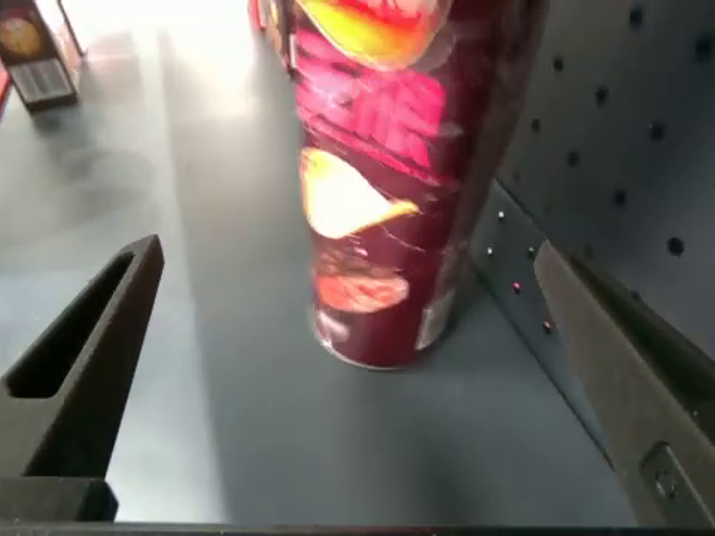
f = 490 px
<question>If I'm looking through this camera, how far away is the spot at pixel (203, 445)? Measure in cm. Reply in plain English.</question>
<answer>Its depth is about 22 cm.</answer>
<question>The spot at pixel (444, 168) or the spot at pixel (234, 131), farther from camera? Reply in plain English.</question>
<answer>I'd go with the spot at pixel (234, 131).</answer>
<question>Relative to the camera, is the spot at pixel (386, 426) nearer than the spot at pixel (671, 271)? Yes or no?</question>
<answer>No</answer>
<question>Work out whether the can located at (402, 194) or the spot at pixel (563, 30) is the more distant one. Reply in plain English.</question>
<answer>Farther: the spot at pixel (563, 30)</answer>
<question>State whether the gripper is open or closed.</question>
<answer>The gripper is open, with its two fingers spread apart.</answer>
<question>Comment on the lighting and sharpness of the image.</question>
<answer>Bright light washes out the top of the image, and the picture is somewhat blurry.</answer>
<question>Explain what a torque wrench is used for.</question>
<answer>A torque wrench is used to tighten bolts or nuts to a specific torque.</answer>
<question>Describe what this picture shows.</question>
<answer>A dark red cylindrical container with colorful printed shapes stands on a gray metal shelf beside a perforated panel, with two dark gripper fingers in the foreground and other packages in the background.</answer>
